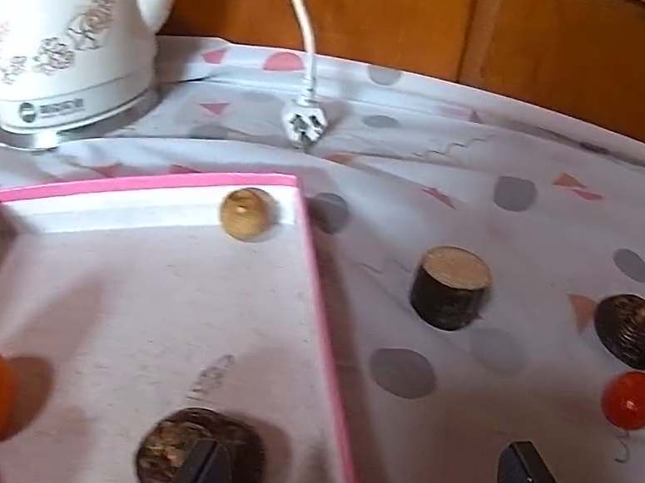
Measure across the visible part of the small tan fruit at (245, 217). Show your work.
Real span ≈ 2.7 cm
Endpoints: (245, 188), (245, 240)
Span in the image = 240 - 188 = 52 px
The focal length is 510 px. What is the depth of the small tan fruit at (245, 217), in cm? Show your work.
Distance from the camera = focal length * real span / span in the image = 510 * 2.7 / 52 = 26.5 cm
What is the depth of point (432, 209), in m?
0.309
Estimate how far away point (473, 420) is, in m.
0.208
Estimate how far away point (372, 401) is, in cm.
20.5
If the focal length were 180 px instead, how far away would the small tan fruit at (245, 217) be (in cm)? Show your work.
Distance from the camera = focal length * real span / span in the image = 180 * 2.7 / 52 = 9.3 cm
